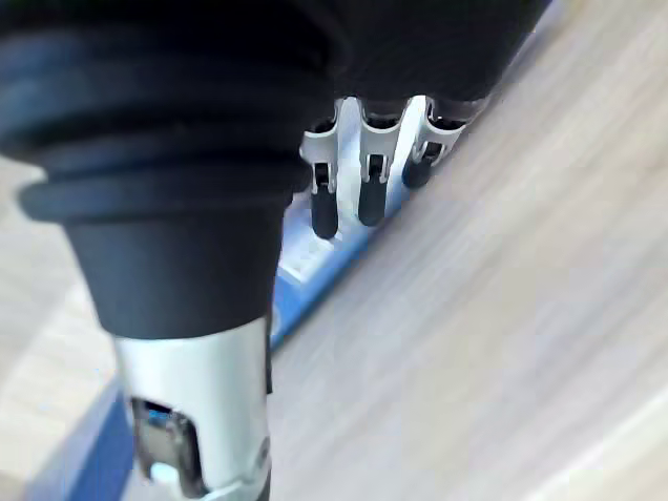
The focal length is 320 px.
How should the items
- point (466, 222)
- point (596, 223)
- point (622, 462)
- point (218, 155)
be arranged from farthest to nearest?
point (466, 222)
point (596, 223)
point (622, 462)
point (218, 155)

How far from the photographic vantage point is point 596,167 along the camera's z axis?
10.8 cm

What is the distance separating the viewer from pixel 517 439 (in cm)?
8.4

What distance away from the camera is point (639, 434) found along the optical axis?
0.068 meters

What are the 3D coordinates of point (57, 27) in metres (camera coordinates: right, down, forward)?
(-0.033, -0.027, 0.037)

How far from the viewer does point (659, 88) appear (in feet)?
0.342

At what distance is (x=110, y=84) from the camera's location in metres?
0.039

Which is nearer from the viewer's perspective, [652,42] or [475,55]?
[475,55]

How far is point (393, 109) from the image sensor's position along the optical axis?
0.377ft

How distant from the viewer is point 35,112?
4.0 centimetres

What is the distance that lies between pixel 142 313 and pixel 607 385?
0.102 metres

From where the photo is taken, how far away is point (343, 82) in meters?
0.078

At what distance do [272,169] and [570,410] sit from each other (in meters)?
0.091

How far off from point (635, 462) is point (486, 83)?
9.7cm

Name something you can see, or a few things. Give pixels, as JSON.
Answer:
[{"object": "blue folder", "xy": [312, 276]}]

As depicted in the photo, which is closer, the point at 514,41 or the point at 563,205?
the point at 514,41

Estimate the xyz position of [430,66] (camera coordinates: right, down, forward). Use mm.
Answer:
(23, -44, 79)

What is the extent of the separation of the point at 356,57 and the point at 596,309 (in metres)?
0.088
